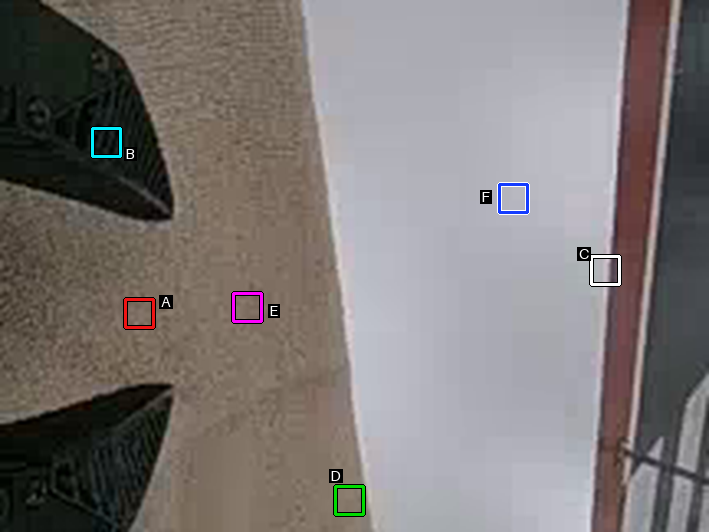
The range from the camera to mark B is 16.2 centimeters.
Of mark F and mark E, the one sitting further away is mark F.
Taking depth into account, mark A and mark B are 8.8 centimeters apart.
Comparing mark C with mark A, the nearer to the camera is mark A.
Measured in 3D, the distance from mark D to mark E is 12.0 centimeters.
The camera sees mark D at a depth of 32.9 centimeters.
